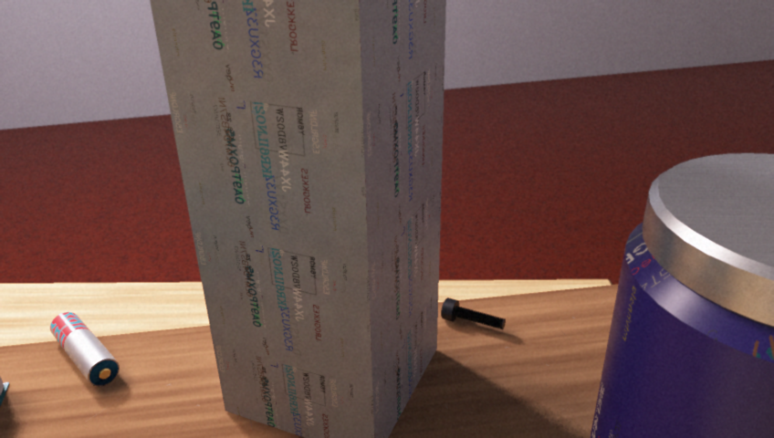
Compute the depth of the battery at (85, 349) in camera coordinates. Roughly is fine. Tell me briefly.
That's 29 cm.
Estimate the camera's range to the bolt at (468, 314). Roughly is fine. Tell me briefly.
32 cm or so.
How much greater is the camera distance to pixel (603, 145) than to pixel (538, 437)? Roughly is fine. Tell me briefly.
263 cm behind.
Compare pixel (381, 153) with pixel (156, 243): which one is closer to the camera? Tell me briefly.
Pixel (381, 153), by the look of it.
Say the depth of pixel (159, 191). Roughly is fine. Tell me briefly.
253 cm or so.
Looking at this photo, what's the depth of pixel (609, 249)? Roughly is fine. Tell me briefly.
I'd say 207 cm.
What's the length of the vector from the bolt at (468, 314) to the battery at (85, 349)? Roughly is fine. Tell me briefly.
My estimate is 18 cm.
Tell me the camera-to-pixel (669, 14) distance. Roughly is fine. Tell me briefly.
I'd say 386 cm.
